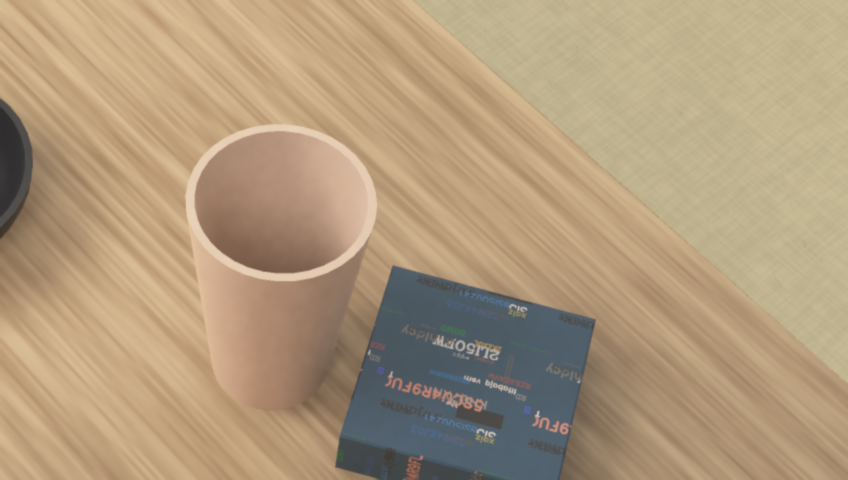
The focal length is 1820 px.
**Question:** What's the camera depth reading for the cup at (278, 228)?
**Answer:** 694 millimetres

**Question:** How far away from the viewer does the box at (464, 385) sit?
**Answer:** 697 millimetres

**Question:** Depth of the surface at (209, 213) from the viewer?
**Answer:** 660 millimetres

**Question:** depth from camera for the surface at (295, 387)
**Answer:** 698 millimetres

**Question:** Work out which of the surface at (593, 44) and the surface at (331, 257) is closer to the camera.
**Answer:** the surface at (331, 257)

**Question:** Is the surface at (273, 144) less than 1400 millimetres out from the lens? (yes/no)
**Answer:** yes

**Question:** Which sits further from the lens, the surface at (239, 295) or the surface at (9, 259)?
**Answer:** the surface at (9, 259)

